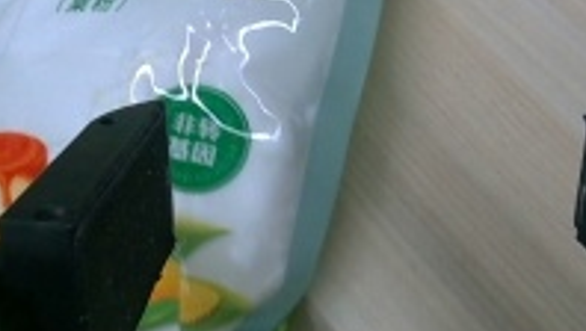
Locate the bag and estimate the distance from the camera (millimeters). (167, 45), 154 mm
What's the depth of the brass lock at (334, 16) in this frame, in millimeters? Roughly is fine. Can't see any brass lock.
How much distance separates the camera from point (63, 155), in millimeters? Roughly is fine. 81 mm.
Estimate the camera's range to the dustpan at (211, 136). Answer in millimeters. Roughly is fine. No dustpan in this image.
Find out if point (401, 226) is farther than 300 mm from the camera No.
